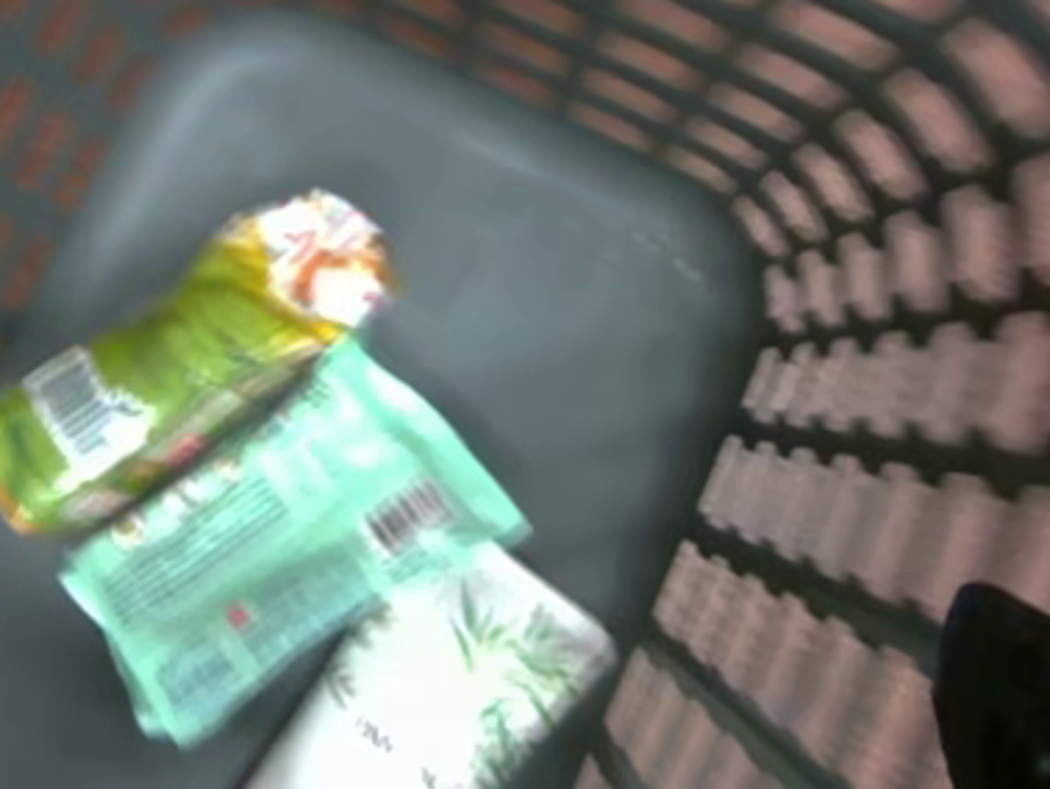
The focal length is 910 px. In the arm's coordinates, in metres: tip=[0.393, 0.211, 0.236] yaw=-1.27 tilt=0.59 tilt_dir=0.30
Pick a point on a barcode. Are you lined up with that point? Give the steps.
Barcode: pixel (418, 509)
Spot straight below the gripper: (441, 503)
Offset right in the picture ≈ -0.007 m
Offset up in the picture ≈ -0.003 m
Picture right, in the arm's axes = (cos(yaw), sin(yaw)) = (cos(-1.27), sin(-1.27)) = (0.296, -0.955)
Picture up, in the arm's axes = (-sin(yaw), cos(yaw)) = (0.955, 0.296)
Move = offset right × picture right + offset up × picture up = -0.007 × (0.296, -0.955) + (-0.003) × (0.955, 0.296) = (-0.005, 0.006) m
Goal = tip + move = (0.393, 0.211) + (-0.005, 0.006) = (0.388, 0.217) m
Length of the move = √((-0.005)² + 0.006²) = 0.008 m
Lined up (within 0.02 m)? 0.008 < 0.02, so yes
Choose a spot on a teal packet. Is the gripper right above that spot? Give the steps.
Teal packet: pixel (348, 504)
Spot straight below the gripper: (441, 503)
Offset right in the picture ≈ -0.029 m
Offset up in the picture ≈ 0.000 m
Picture right, in the arm's axes = (cos(yaw), sin(yaw)) = (cos(-1.27), sin(-1.27)) = (0.296, -0.955)
Picture up, in the arm's axes = (-sin(yaw), cos(yaw)) = (0.955, 0.296)
Move = offset right × picture right + offset up × picture up = -0.029 × (0.296, -0.955) + 0.000 × (0.955, 0.296) = (-0.009, 0.028) m
Goal = tip + move = (0.393, 0.211) + (-0.009, 0.028) = (0.384, 0.239) m
Length of the move = √((-0.009)² + 0.028²) = 0.029 m
Lined up (within 0.02 m)? 0.029 ≥ 0.02, so no
